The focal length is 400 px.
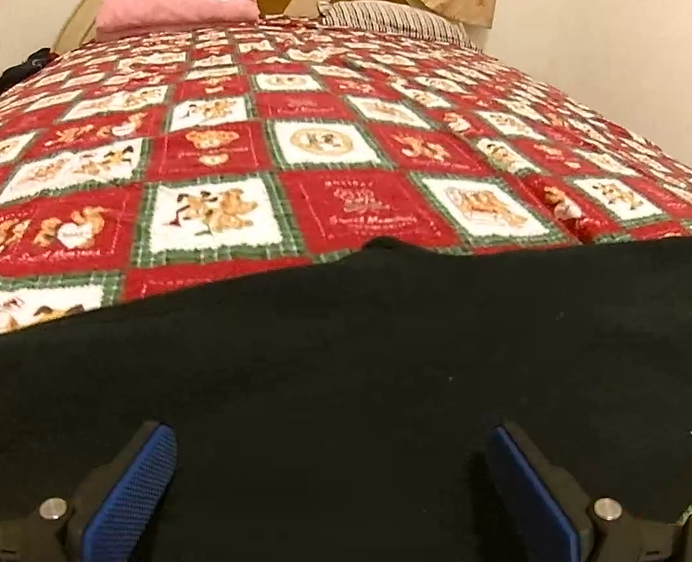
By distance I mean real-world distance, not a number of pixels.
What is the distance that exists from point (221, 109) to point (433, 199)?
232 mm

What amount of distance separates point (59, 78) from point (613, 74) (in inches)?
85.67

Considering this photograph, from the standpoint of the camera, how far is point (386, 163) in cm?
30.0

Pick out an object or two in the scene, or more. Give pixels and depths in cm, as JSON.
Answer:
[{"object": "bed", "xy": [276, 158], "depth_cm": 28.5}, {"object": "folded pink cloth", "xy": [174, 1], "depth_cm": 98.3}, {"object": "striped pillow", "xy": [392, 18], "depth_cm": 128.4}]

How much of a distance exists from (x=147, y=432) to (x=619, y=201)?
396mm

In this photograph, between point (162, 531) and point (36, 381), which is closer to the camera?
point (162, 531)

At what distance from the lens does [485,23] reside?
161.6cm

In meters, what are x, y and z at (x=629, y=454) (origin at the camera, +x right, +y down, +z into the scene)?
(0.114, 0.065, 0.116)

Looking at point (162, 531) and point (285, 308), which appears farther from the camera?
point (285, 308)

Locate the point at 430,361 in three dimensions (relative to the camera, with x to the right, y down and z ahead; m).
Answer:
(0.031, 0.029, 0.142)

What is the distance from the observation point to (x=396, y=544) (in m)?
0.09

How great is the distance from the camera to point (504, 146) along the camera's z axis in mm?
391

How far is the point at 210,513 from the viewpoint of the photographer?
3.67 inches

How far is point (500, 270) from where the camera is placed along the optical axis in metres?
0.18

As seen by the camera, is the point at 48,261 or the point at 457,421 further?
the point at 48,261

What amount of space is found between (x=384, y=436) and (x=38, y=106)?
2.029ft

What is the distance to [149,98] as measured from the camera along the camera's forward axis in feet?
1.28

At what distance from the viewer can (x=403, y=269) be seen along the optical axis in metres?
0.17
